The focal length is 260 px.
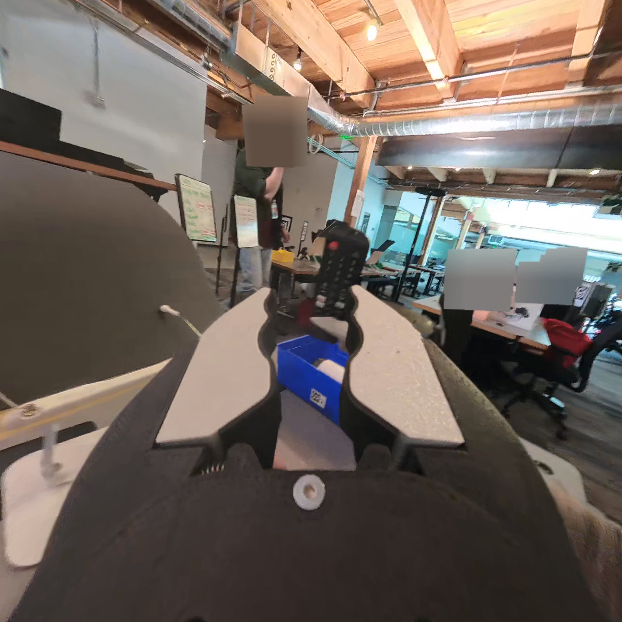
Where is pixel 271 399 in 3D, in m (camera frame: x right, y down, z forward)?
(-0.011, 0.024, 0.071)

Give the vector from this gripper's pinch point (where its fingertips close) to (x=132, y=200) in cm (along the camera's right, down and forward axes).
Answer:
(-33.1, -19.6, 34.2)

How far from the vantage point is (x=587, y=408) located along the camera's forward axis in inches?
99.54

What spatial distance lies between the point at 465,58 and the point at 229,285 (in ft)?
14.05

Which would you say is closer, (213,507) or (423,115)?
(213,507)

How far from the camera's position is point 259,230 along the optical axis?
2.27 m

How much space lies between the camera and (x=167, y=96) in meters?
3.68

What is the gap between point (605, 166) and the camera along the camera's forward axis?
2.92 metres

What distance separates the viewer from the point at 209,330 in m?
0.10

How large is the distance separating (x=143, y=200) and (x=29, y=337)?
0.34 meters

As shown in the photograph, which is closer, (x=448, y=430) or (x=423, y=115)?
(x=448, y=430)

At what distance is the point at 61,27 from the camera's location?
280.2 centimetres

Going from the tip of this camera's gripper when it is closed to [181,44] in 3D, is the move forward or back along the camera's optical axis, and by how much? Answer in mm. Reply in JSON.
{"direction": "forward", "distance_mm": 2772}

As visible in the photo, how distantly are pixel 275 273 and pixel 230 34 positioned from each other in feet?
8.02

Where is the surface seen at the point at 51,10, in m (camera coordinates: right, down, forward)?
(-2.705, -3.134, 2.722)

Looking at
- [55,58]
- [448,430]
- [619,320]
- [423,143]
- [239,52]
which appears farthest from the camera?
[423,143]

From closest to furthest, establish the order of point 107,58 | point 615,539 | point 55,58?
point 615,539 < point 55,58 < point 107,58

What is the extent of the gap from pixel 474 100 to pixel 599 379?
3.89 m

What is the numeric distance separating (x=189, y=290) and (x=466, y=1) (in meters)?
4.00

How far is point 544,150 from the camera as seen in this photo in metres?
3.21

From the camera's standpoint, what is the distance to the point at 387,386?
2.93 inches

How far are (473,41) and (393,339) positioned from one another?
14.959 feet

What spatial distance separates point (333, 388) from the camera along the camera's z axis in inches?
21.07

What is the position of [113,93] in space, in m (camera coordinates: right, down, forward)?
(-2.472, -2.723, 3.261)

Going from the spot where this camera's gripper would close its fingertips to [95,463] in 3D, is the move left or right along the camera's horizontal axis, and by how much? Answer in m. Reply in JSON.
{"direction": "left", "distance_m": 0.048}

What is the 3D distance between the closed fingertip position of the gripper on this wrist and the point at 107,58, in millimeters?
4907

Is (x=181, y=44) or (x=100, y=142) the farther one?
(x=100, y=142)
